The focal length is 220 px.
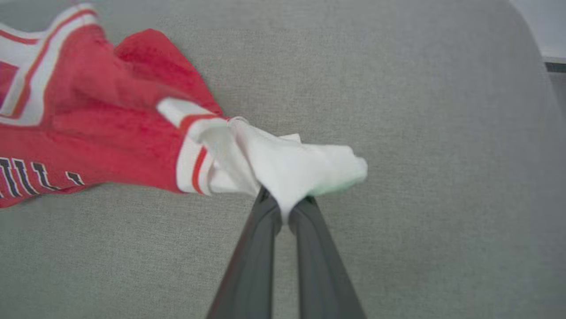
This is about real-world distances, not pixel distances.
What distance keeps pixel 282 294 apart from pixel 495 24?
16.44 inches

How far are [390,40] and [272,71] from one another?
14.8 cm

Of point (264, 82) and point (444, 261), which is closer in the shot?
point (444, 261)

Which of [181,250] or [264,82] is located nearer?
[181,250]

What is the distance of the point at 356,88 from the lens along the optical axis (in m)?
0.24

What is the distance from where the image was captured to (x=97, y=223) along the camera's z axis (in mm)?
218

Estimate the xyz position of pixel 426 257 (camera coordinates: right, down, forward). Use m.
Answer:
(0.131, 0.091, 0.190)

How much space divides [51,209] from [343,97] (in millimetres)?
346

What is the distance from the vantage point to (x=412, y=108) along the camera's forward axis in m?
0.23

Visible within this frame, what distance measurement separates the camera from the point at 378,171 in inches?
8.33

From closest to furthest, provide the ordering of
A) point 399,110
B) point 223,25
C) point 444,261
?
point 444,261
point 399,110
point 223,25

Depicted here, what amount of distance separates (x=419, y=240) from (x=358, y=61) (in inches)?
7.78

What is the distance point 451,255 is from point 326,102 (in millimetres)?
187

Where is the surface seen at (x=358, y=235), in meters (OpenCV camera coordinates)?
(0.072, 0.072, 0.199)

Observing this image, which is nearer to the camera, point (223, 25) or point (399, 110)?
point (399, 110)

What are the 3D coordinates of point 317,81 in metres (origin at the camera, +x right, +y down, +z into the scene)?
(0.040, -0.084, 0.241)

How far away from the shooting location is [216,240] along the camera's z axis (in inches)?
8.09

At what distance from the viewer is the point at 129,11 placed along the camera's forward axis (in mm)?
307

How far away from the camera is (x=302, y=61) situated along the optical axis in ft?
0.82

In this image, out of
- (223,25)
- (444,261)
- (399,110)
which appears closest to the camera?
(444,261)

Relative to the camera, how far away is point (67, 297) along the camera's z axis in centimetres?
20.7

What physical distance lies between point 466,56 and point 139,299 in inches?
17.46

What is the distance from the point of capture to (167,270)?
0.669 ft
